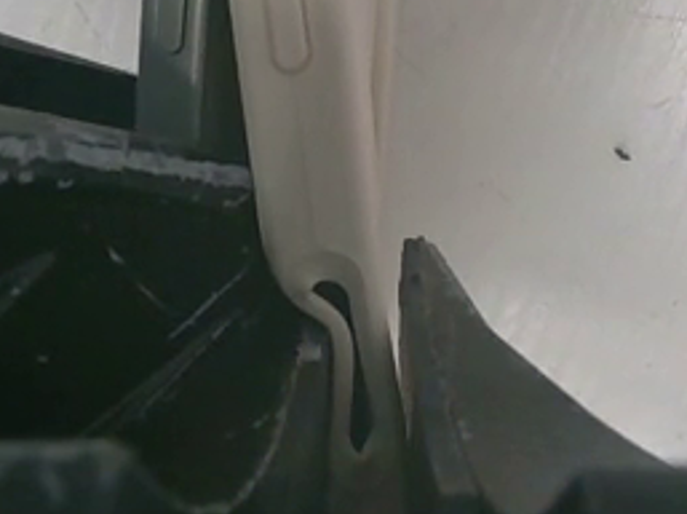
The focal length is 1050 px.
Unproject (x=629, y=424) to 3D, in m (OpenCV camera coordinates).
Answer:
(0.051, 0.029, 0.186)

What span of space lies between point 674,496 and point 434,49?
5.62 inches

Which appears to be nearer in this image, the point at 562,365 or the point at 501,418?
the point at 501,418

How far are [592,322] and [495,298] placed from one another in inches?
0.67

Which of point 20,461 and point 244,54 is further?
point 244,54

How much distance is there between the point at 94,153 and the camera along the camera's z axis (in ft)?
0.327

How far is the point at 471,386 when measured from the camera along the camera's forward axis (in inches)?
3.67

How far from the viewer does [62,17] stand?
0.182m

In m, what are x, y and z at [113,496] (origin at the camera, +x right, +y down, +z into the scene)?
(-0.008, 0.008, 0.035)

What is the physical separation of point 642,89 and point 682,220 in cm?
2.3

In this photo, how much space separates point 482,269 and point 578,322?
0.019 meters

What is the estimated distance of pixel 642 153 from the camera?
169 mm

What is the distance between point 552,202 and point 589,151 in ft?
0.035

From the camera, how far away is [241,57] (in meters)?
0.117

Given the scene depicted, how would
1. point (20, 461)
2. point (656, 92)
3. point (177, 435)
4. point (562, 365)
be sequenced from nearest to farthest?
point (20, 461) → point (177, 435) → point (656, 92) → point (562, 365)

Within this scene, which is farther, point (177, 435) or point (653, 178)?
point (653, 178)

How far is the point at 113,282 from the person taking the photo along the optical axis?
0.360ft

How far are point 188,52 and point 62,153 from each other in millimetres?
30

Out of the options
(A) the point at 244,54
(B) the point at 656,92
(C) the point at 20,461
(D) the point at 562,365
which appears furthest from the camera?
(D) the point at 562,365

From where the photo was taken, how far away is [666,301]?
0.579 feet

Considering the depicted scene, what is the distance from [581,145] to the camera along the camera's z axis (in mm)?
170

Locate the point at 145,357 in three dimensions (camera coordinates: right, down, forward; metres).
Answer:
(-0.022, 0.011, 0.120)

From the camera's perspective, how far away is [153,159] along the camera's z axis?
107 millimetres
